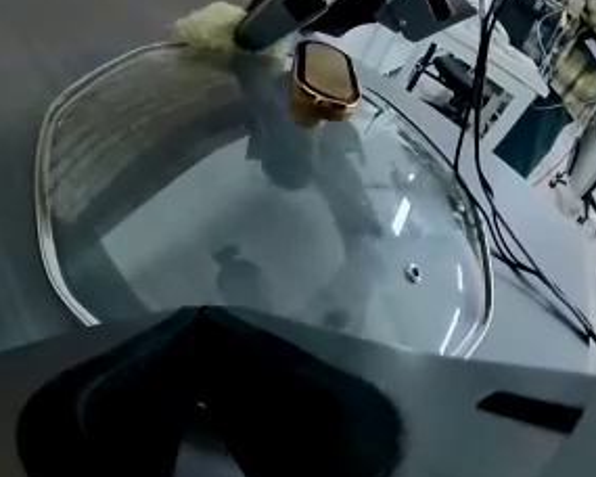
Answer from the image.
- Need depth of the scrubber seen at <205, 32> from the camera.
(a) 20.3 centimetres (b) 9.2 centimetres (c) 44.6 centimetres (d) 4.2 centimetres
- a
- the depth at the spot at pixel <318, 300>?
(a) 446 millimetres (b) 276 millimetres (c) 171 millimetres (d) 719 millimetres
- c
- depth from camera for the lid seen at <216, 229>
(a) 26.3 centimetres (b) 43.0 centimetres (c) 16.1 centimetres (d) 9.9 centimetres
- c
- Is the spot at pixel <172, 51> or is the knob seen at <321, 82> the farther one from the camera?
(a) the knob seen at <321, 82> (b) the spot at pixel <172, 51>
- b
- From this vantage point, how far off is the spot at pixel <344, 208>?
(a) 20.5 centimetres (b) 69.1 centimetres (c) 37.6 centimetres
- a
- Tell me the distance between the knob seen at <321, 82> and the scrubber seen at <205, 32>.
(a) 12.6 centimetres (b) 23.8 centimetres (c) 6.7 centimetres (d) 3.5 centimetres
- a
